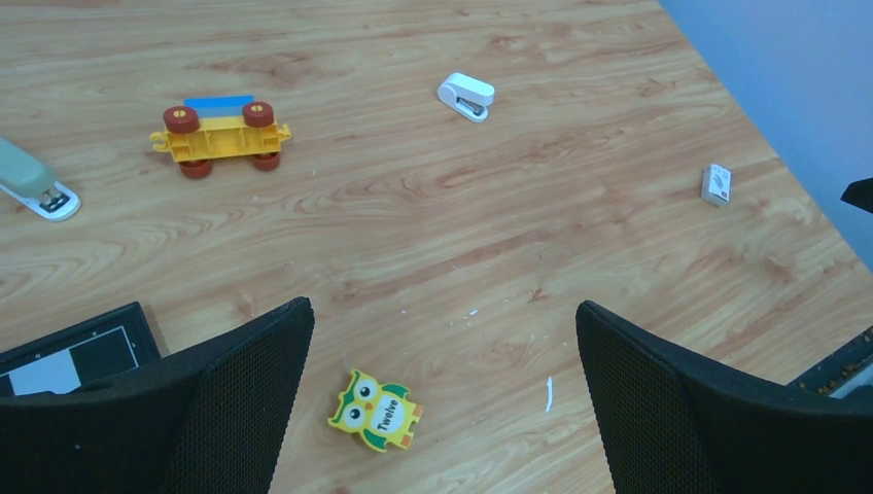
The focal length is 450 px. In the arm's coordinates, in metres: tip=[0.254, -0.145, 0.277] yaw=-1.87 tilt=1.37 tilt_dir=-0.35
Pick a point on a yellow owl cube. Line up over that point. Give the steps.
Yellow owl cube: pixel (377, 411)
Going straight down, the gripper lands at: (372, 413)
Offset right in the picture ≈ 0.004 m
Offset up in the picture ≈ 0.002 m
Picture right, in the arm's axes = (cos(yaw), sin(yaw)) = (cos(-1.87), sin(-1.87)) = (-0.295, -0.956)
Picture up, in the arm's axes = (-sin(yaw), cos(yaw)) = (0.956, -0.295)
Move = offset right · picture right + offset up · picture up = 0.004 · (-0.295, -0.956) + 0.002 · (0.956, -0.295) = (0.001, -0.004) m
Target = tip + move = (0.254, -0.145) + (0.001, -0.004) = (0.255, -0.149) m
Distance to move = √(0.001² + (-0.004)²) = 0.004 m
Lined up before moving (within 0.02 m)? 0.004 < 0.02, so yes
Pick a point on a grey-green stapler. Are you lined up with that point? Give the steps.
Grey-green stapler: pixel (33, 187)
Going straight down, the gripper lands at: (372, 413)
Offset right in the picture ≈ -0.280 m
Offset up in the picture ≈ 0.145 m
Picture right, in the arm's axes = (cos(yaw), sin(yaw)) = (cos(-1.87), sin(-1.87)) = (-0.295, -0.956)
Picture up, in the arm's axes = (-sin(yaw), cos(yaw)) = (0.956, -0.295)
Move = offset right · picture right + offset up · picture up = -0.280 · (-0.295, -0.956) + 0.145 · (0.956, -0.295) = (0.221, 0.225) m
Target = tip + move = (0.254, -0.145) + (0.221, 0.225) = (0.475, 0.080) m
Distance to move = √(0.221² + 0.225²) = 0.315 m
Lined up (within 0.02 m)? 0.315 ≥ 0.02, so no
